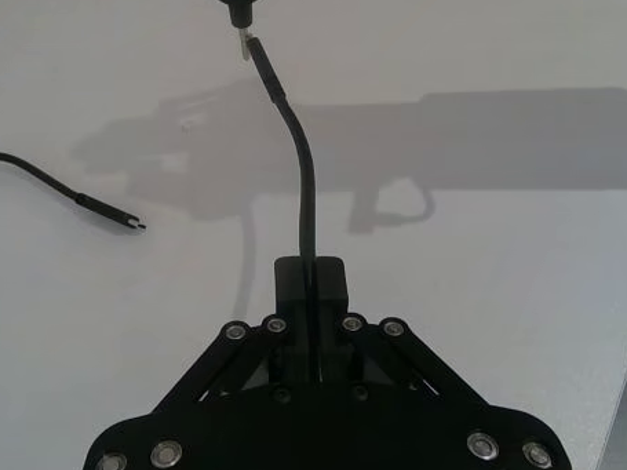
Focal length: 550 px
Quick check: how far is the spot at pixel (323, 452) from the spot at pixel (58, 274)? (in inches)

6.8 in

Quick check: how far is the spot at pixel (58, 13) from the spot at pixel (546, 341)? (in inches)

14.7 in

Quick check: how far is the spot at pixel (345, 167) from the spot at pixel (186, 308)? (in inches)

4.3 in

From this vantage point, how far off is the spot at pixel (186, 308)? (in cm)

22.2 cm

